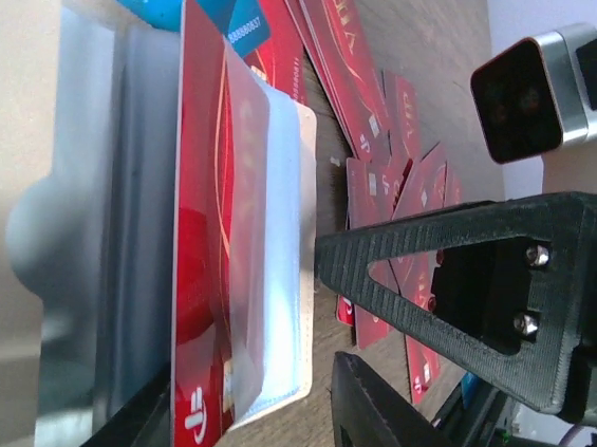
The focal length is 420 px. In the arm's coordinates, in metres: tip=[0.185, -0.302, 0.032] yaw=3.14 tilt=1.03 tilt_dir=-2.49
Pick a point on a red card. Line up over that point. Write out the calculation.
Red card: at (274, 61)
Where the gripper would land: (210, 370)
Error right in the picture ≈ 0.036 m
Error up in the picture ≈ 0.100 m
Picture right, in the arm's axes = (cos(yaw), sin(yaw)) = (cos(3.14), sin(3.14)) = (-1.000, 0.002)
Picture up, in the arm's axes = (-sin(yaw), cos(yaw)) = (-0.002, -1.000)
Move = error right × picture right + error up × picture up = 0.036 × (-1.000, 0.002) + 0.100 × (-0.002, -1.000) = (-0.036, -0.100) m
Target = tip + move = (0.185, -0.302) + (-0.036, -0.100) = (0.149, -0.402) m
Length of the move = √((-0.036)² + (-0.100)²) = 0.106 m
Lined up before moving (within 0.02 m)? 0.106 ≥ 0.02, so no
